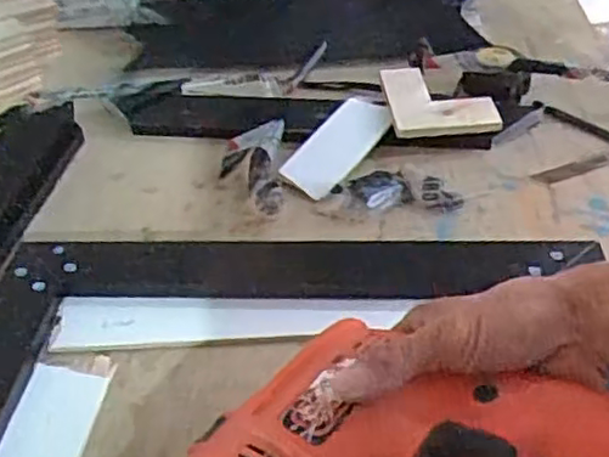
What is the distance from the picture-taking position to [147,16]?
0.844 metres

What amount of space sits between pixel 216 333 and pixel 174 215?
0.153 metres

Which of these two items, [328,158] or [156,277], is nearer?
[156,277]

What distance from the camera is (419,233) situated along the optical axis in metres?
0.614

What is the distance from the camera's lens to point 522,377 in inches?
15.51

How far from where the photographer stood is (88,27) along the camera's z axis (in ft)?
2.983

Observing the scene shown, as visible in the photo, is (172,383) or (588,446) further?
(172,383)

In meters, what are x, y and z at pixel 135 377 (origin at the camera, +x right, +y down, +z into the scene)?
(-0.107, 0.095, 0.500)

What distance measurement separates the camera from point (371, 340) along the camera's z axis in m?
0.419

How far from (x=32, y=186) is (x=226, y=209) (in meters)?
0.189

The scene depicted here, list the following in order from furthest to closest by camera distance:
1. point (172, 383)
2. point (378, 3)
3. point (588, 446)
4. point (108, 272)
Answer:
1. point (378, 3)
2. point (108, 272)
3. point (172, 383)
4. point (588, 446)

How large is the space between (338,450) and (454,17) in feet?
1.898

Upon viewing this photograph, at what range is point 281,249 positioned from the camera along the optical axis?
0.563 metres

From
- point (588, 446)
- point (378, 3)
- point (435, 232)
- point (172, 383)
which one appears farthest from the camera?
point (378, 3)

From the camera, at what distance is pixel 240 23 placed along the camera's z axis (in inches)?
33.71

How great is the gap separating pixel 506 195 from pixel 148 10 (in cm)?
43.9

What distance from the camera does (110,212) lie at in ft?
2.126

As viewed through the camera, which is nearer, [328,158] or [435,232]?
[435,232]

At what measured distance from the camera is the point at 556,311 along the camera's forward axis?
39.3 centimetres

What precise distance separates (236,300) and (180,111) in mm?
251

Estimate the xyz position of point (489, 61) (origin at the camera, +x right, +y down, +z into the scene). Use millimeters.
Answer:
(168, -152, 722)

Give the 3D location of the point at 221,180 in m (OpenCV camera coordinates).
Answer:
(-0.071, -0.041, 0.672)

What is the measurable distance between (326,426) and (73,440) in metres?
0.175
